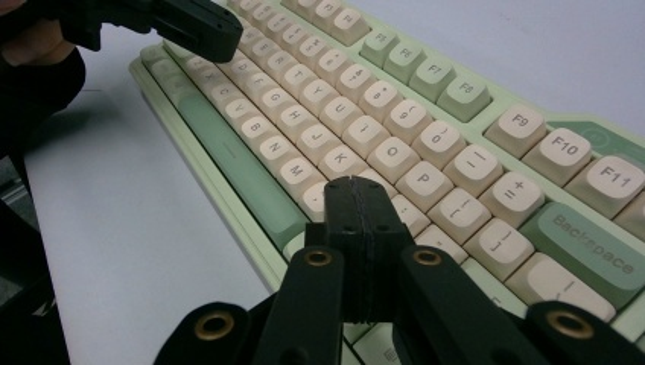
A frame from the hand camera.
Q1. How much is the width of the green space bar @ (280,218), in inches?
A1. Around 0.7 inches.

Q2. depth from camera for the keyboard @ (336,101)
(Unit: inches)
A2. Around 6.7 inches.

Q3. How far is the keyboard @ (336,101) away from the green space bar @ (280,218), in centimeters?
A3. Around 6.9 centimeters.

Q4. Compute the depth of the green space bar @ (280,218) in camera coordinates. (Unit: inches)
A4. Around 5.7 inches.

